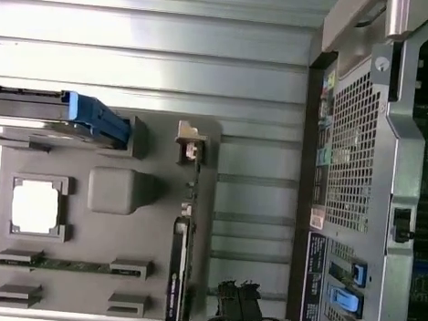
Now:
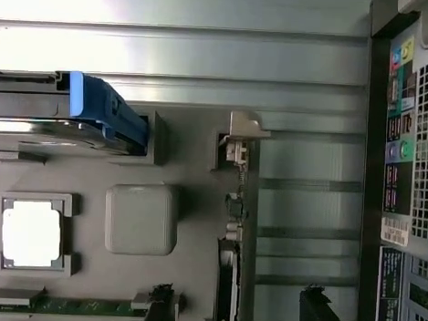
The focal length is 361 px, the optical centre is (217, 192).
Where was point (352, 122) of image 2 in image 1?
[295, 133]
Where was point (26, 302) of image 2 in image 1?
[28, 259]
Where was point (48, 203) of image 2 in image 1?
[50, 184]
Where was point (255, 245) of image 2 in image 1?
[211, 226]
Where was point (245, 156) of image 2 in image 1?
[196, 153]
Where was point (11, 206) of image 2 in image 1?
[20, 184]
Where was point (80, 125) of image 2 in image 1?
[75, 125]
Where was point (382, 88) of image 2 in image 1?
[316, 107]
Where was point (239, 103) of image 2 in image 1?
[209, 113]
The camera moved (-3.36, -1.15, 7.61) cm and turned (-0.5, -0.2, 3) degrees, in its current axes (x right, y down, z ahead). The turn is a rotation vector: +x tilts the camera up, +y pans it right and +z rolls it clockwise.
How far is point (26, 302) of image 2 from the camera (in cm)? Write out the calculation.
In image 1: (28, 259)
Lens distortion: small
With the camera's turn undone = (28, 259) rotated by (0.5, 0.2, -3) degrees = (34, 265)
Parallax in y = 265 - 302 = -37 px
Pixels from centre = 265 - 192 = 73 px
Depth = (focal length * move down - pixels from centre * move ahead) / parallax = (361 * (-1.15) - 73 * 7.61) / (-37) = (-415.15 - 555.53) / (-37) = -970.68 / (-37) = 26.2 cm
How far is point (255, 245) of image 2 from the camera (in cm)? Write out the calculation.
In image 1: (211, 226)
Lens distortion: small
With the camera's turn undone = (211, 226) rotated by (0.5, 0.2, -3) degrees = (214, 223)
Parallax in x = 214 - 255 = -41 px
Pixels from centre = 214 - 217 = -3 px
Depth = (focal length * move right - pixels from centre * move ahead) / parallax = (361 * (-3.36) - (-3) * 7.61) / (-41) = (-1212.96 - (-22.83)) / (-41) = -1190.13 / (-41) = 29.0 cm
